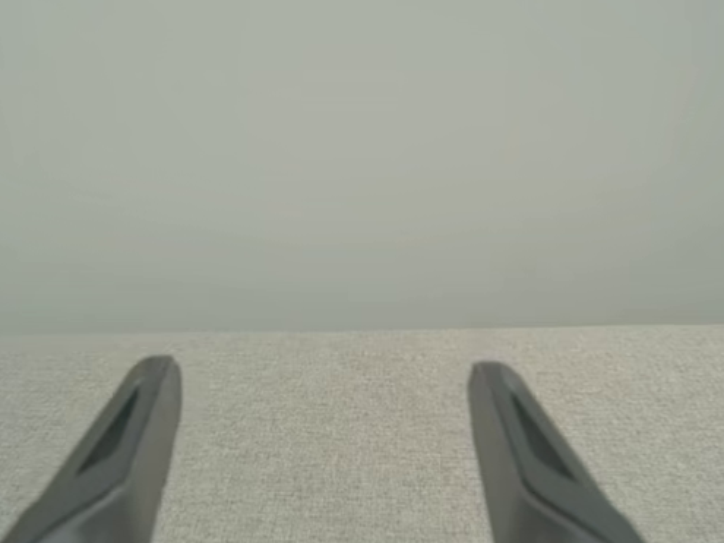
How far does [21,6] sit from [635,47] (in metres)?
0.532

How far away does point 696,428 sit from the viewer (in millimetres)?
374

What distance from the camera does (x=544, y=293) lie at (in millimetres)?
724

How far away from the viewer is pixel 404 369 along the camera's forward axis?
17.36 inches

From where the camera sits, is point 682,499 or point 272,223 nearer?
point 682,499

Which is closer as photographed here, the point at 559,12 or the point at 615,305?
the point at 559,12

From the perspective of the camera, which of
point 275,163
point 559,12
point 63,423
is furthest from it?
point 275,163

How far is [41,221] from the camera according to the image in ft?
2.363

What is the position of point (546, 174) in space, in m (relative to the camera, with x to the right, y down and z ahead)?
(0.165, -0.087, 0.674)

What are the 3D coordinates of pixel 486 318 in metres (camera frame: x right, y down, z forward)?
(0.124, 0.048, 0.737)

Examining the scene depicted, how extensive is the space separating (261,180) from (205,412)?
33.9cm

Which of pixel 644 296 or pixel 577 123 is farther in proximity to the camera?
pixel 644 296

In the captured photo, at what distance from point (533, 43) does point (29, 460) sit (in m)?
0.505

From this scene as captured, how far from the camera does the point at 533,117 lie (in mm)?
652

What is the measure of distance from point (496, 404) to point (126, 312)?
71.7 cm

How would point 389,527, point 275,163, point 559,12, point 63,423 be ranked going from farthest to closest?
1. point 275,163
2. point 559,12
3. point 63,423
4. point 389,527

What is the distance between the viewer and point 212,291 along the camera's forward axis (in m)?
0.743

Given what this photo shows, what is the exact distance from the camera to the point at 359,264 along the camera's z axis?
720mm

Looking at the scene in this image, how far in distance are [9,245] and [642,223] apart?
0.633 meters

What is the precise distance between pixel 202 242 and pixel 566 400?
0.432 m

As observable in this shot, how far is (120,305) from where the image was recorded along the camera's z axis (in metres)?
0.756

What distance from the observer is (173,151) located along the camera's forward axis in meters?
0.680

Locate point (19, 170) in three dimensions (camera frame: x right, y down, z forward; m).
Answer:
(-0.343, -0.101, 0.696)
